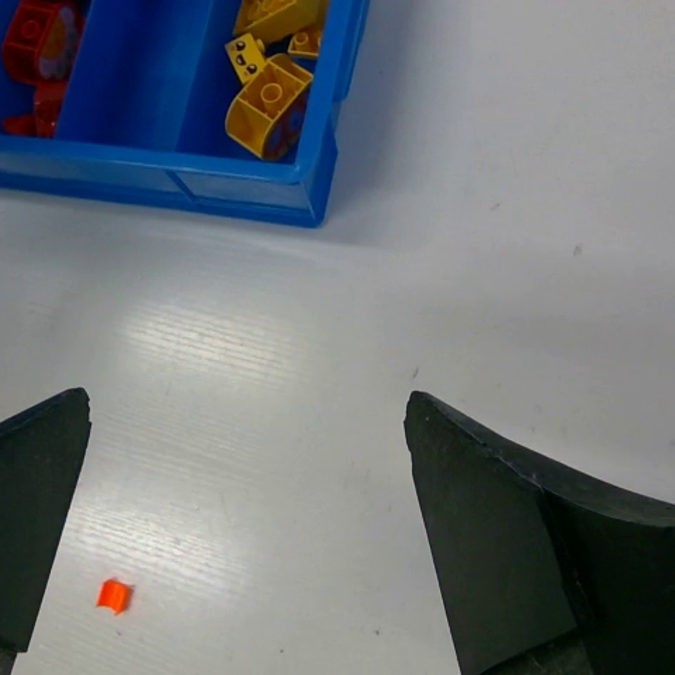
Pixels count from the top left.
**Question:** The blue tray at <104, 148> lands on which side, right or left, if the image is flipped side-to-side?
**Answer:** right

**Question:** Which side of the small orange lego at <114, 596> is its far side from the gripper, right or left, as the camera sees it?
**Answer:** left

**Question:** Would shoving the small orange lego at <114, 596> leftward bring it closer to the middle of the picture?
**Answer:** no

